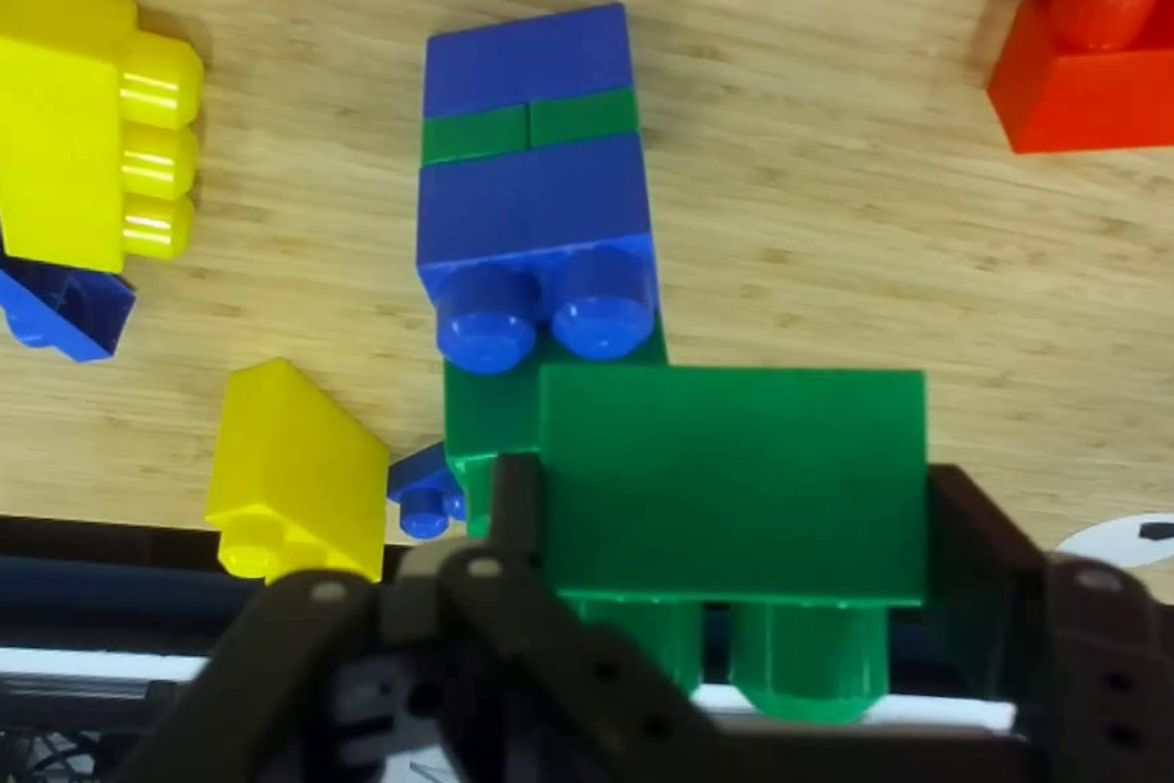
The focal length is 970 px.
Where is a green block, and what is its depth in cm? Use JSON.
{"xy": [576, 119], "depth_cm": 27.4}
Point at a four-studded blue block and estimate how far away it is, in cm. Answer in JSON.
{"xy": [423, 489], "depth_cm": 51.7}
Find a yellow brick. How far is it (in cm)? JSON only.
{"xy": [89, 82], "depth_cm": 28.2}
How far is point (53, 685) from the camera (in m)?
0.720
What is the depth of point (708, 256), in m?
0.405
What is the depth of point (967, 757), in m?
0.093
